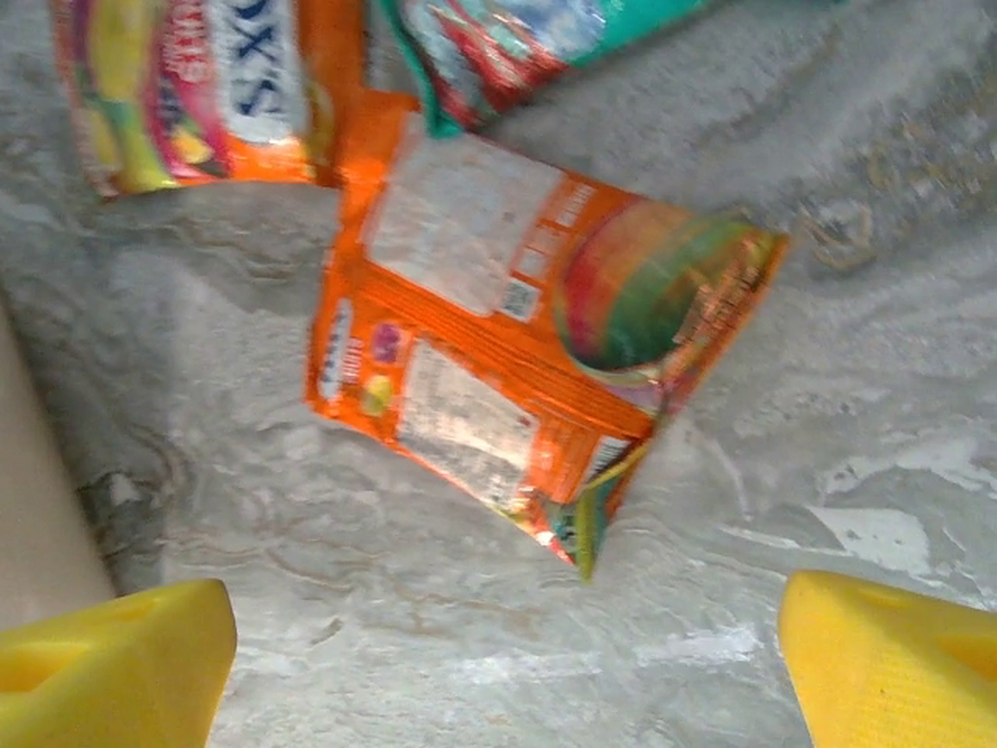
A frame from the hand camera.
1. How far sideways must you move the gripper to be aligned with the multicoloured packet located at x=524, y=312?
Right 7 millimetres
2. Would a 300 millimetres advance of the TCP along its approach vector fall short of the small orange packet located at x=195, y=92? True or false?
False
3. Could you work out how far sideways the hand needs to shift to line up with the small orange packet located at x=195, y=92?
Left 125 millimetres
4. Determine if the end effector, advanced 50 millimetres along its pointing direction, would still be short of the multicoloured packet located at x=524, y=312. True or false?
True
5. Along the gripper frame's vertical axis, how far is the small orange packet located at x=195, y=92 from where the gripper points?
Up 71 millimetres
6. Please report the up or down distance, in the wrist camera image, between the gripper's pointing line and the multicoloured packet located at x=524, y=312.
Up 6 millimetres
